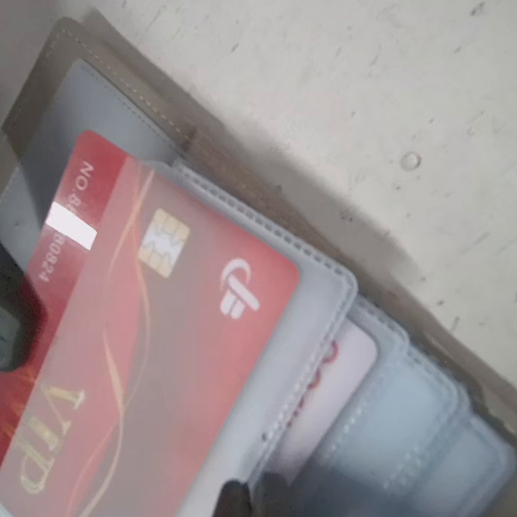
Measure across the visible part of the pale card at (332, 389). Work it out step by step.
Actual span ≈ 2.9 cm
Opposite edges: (284, 474), (365, 332)
Span in pixels = √((365 − 284)² + (474 − 332)²) = 163 px
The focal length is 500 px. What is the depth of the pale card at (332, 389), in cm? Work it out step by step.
Depth = focal length × actual span ÷ span in pixels = 500 × 2.9 ÷ 163 = 8.9 cm
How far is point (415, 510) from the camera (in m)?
0.084
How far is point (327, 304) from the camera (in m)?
0.089
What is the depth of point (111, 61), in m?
0.133
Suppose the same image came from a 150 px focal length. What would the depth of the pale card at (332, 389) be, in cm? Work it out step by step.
Depth = focal length × actual span ÷ span in pixels = 150 × 2.9 ÷ 163 = 2.7 cm
